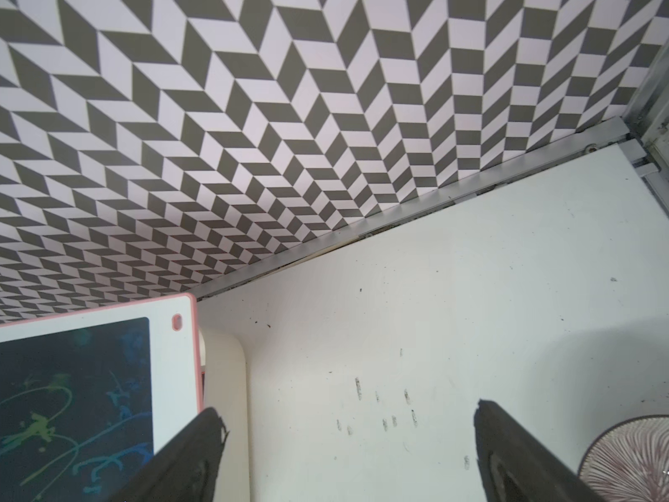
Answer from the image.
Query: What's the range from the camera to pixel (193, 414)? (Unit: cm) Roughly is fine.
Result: 17 centimetres
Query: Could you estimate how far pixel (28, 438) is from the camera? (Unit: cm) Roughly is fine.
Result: 18 centimetres
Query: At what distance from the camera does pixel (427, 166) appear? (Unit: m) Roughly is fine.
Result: 0.32 metres
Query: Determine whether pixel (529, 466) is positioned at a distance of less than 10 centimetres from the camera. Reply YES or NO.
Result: YES
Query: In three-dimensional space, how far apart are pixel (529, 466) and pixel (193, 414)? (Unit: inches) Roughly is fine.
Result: 7 inches
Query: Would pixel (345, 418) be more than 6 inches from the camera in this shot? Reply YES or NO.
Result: YES
